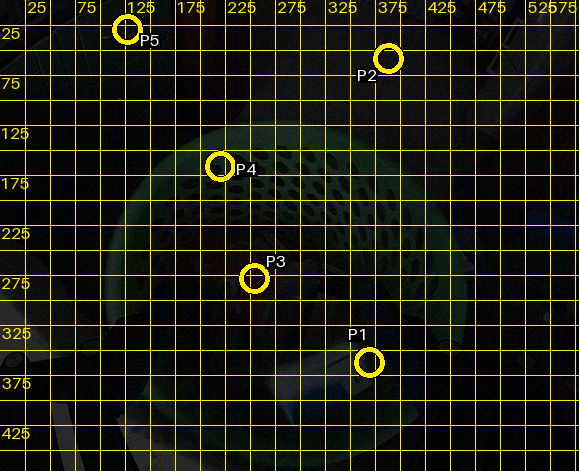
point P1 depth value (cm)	27
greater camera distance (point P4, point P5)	point P5
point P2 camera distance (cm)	192
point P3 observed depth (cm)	25
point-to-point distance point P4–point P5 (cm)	64
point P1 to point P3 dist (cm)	14
